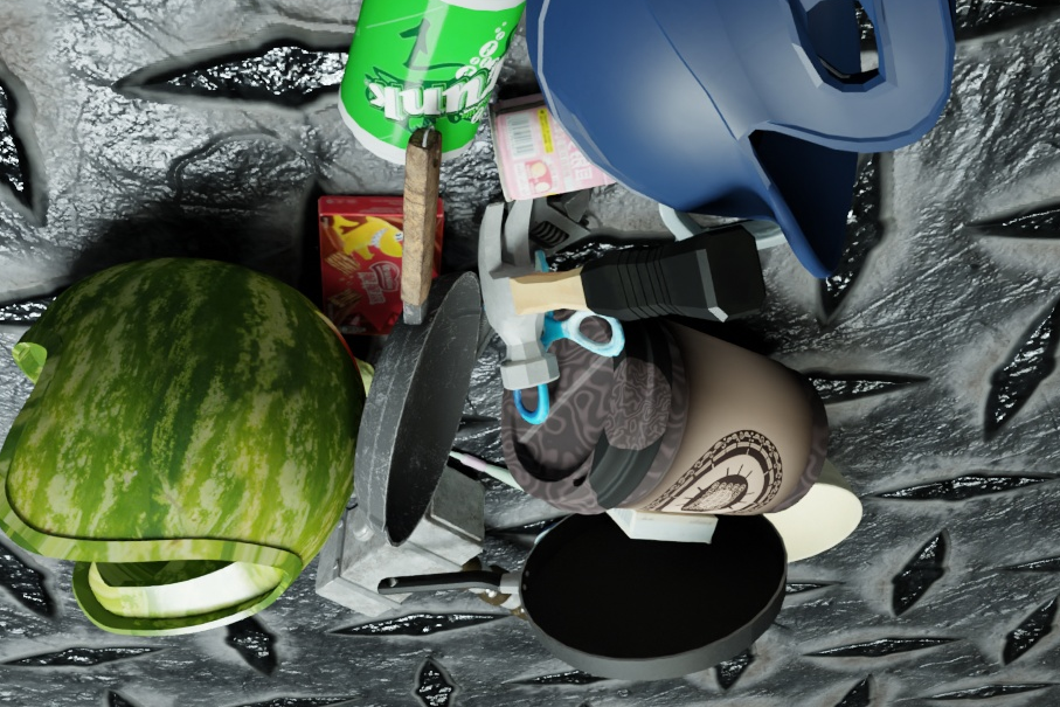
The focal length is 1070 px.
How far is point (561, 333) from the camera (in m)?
0.79
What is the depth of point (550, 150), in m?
0.67
